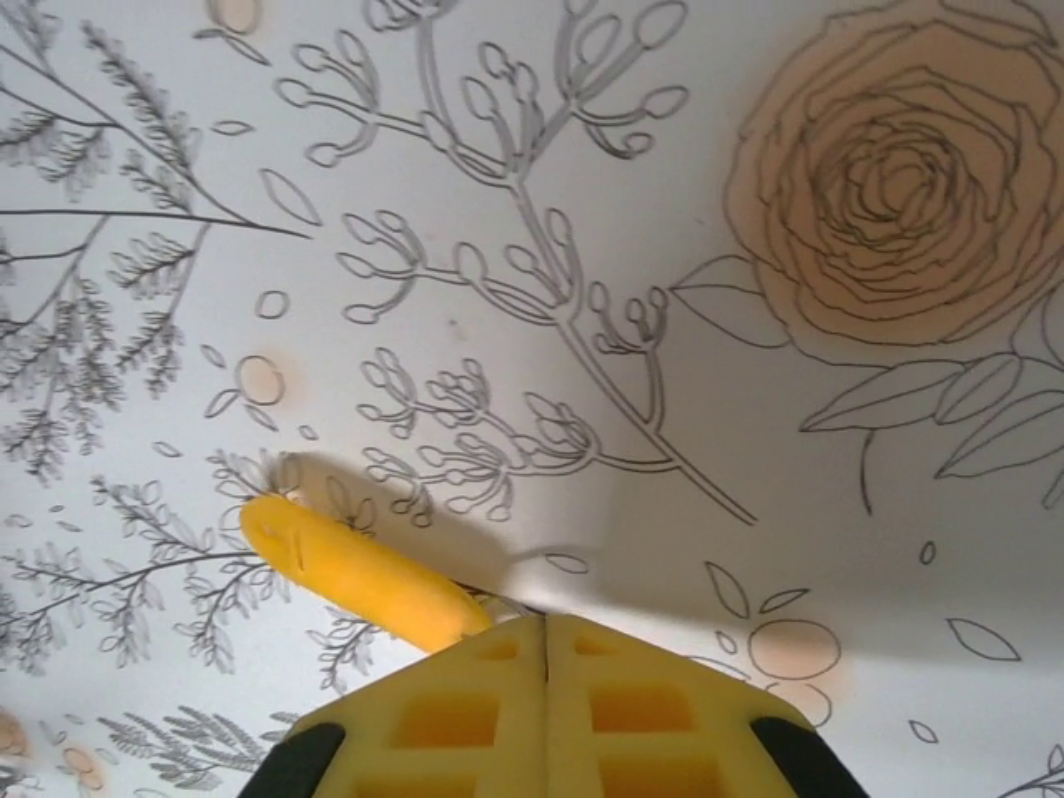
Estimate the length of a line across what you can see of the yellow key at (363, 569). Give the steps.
True span ≈ 1.3 cm
Edge pixels: (343, 610), (378, 543)
Apparent span = √((378 − 343)² + (610 − 543)²) = 76 px
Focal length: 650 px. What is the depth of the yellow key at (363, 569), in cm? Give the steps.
Depth = focal length × true span ÷ apparent span = 650 × 1.3 ÷ 76 = 11.1 cm
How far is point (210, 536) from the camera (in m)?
0.123
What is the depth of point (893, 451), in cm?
8.2
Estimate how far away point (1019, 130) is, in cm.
6.8
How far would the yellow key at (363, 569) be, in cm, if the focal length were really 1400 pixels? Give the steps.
Depth = focal length × true span ÷ apparent span = 1400 × 1.3 ÷ 76 = 23.9 cm
